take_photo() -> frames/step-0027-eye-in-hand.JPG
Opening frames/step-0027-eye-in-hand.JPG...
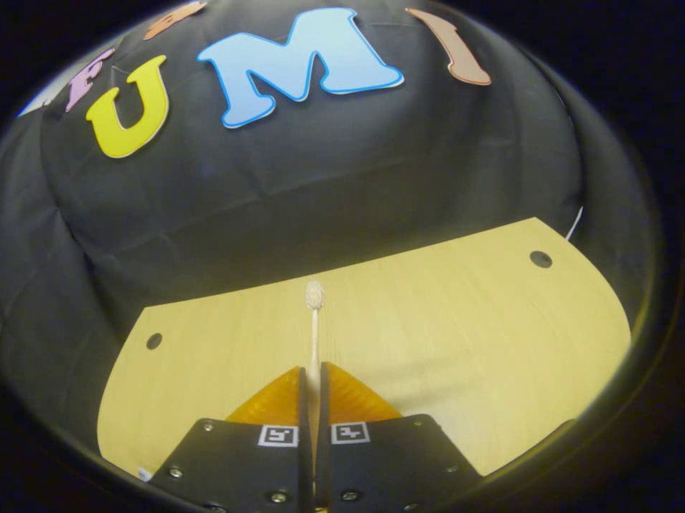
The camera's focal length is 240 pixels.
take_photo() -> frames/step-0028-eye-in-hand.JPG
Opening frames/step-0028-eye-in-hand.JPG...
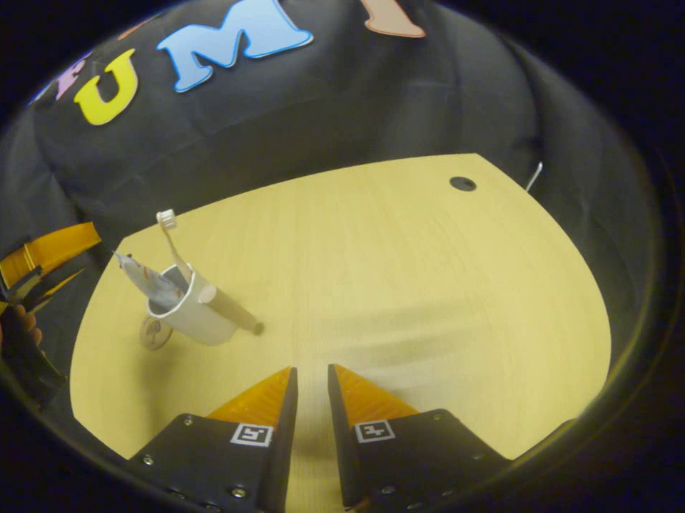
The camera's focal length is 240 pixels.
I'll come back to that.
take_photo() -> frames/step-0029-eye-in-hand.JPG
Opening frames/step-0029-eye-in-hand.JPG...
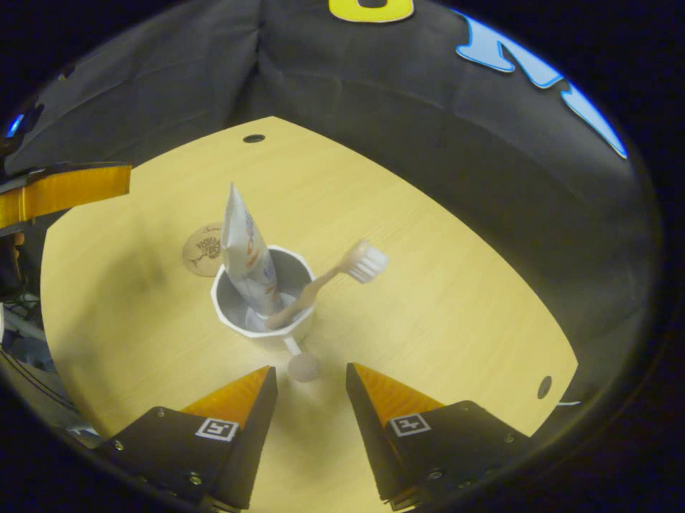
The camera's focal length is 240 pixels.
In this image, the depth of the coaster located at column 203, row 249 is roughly 29.4 cm.
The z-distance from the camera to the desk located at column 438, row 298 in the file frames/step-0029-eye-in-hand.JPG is 28.2 cm.
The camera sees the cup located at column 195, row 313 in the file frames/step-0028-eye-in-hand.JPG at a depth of 20.0 cm.
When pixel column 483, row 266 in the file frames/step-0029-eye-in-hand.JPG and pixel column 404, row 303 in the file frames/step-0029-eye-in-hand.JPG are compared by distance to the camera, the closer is pixel column 404, row 303 in the file frames/step-0029-eye-in-hand.JPG.
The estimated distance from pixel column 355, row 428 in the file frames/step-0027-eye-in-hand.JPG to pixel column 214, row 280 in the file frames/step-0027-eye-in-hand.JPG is 61.9 cm.
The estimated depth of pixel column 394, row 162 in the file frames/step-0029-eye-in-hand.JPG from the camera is 55.4 cm.
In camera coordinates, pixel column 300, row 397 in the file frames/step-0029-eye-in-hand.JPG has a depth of 19.1 cm.
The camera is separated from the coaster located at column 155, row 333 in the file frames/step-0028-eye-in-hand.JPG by 26.9 cm.
